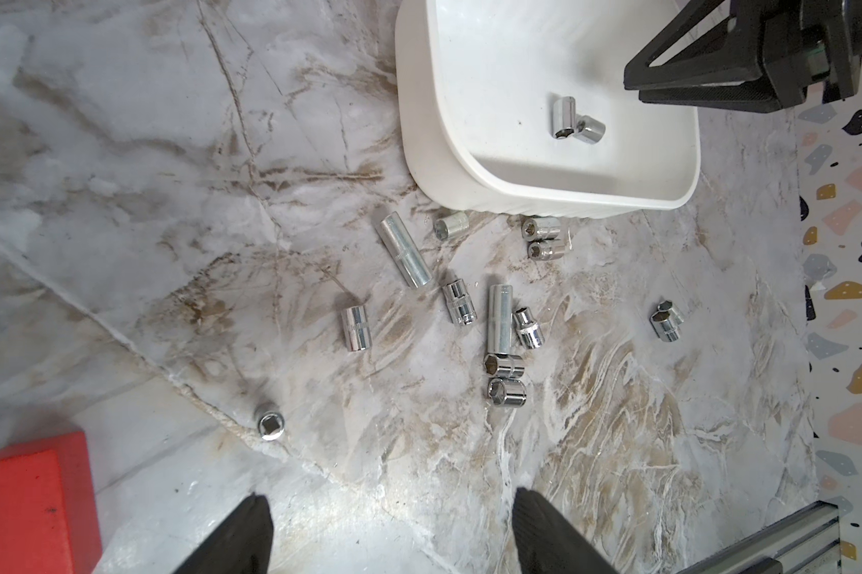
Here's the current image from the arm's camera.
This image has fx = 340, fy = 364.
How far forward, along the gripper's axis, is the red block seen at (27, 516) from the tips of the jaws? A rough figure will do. That'd be 2 cm.
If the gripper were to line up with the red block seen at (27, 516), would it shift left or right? Left!
